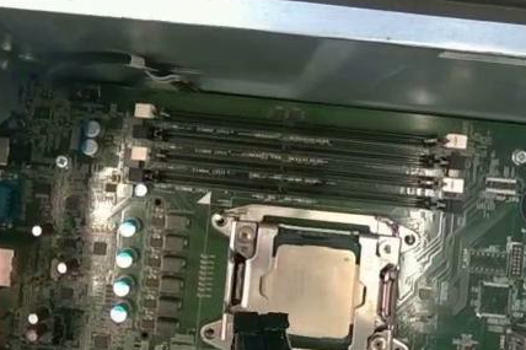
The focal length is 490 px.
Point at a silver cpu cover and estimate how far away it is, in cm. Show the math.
Pixel: (318, 267)
Edges: (228, 279), (396, 295)
Size in pixels = sqrt((396 - 228)^2 + (295 - 279)^2) = 169 px
Real size: about 8.1 cm
Depth = focal length * real size / size in pixels = 490 * 8.1 / 169 = 23.5 cm
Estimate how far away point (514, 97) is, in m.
0.188
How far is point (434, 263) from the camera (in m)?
0.241
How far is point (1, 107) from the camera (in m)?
0.193
